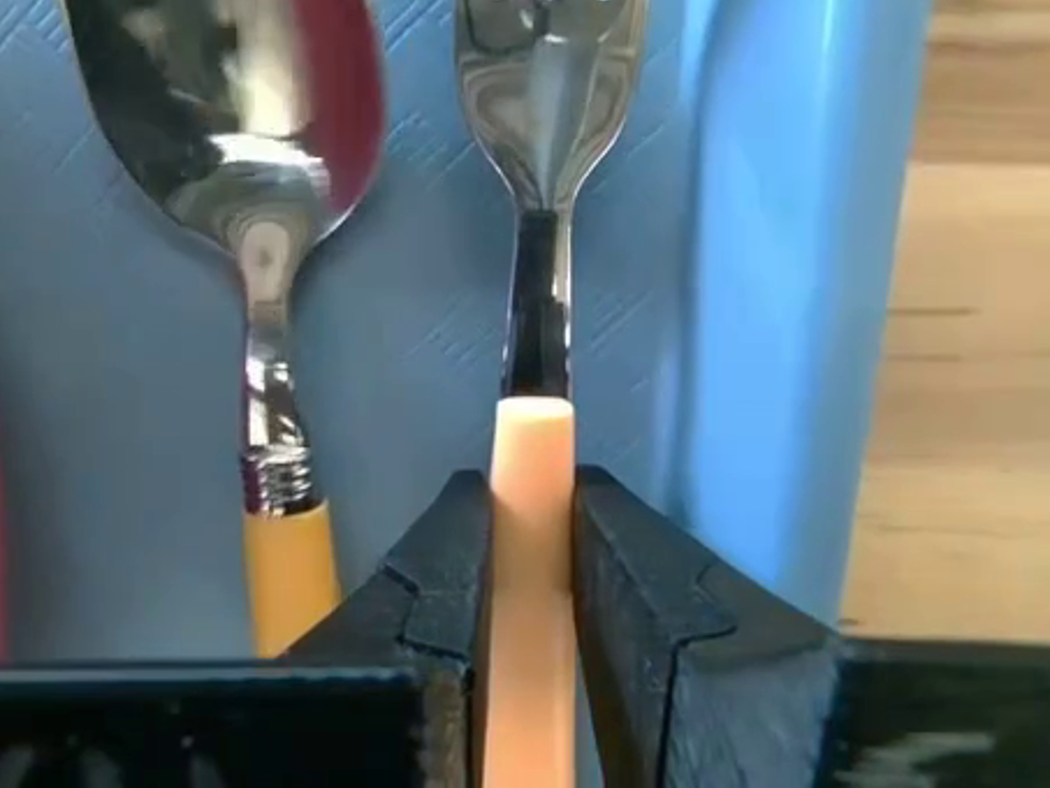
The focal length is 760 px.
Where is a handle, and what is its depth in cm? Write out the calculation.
Position in the image: (288, 541)
Opposite edges: (249, 586), (336, 575)
Span in the image = √((336 - 249)² + (586 - 575)²) = 88 px
Actual span ≈ 1.3 cm
Depth = focal length · actual span / span in the image = 760 · 1.3 / 88 = 11.2 cm
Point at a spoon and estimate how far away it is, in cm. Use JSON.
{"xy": [225, 45], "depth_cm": 9.5}
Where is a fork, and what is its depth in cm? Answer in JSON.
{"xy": [545, 45], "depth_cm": 9.4}
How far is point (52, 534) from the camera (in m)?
0.130
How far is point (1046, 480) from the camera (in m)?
0.112
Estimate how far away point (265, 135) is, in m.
0.100
